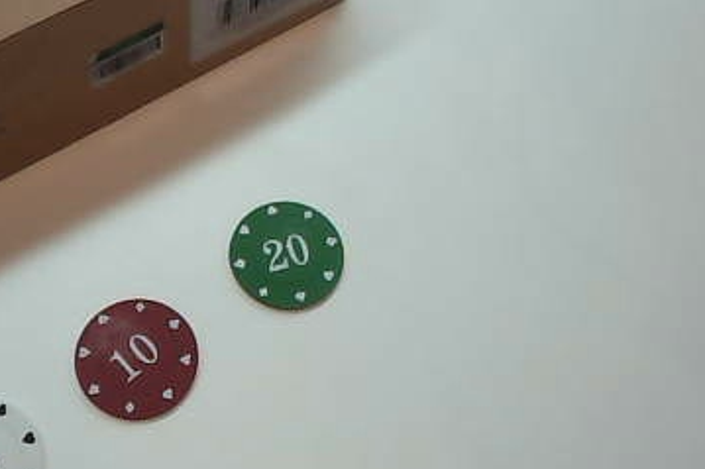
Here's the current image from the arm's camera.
Ranking the objects by how close they appear to the image's bottom edge, closest first, does the red chip at <136, 358> rank above the green chip at <287, 256>?
[A] no [B] yes
[B]
In standard image coordinates, is the x value of the red chip at <136, 358> less than half the image width?
[A] yes [B] no
[A]
If a zoomed-in crop is centered on the red chip at <136, 358> and I want it on the green chip at <287, 256> instead, which way do I slide the crop, right or left?
[A] left [B] right
[B]
Which has less clearance from the photo's bottom edge, the red chip at <136, 358> or the green chip at <287, 256>?
[A] the green chip [B] the red chip
[B]
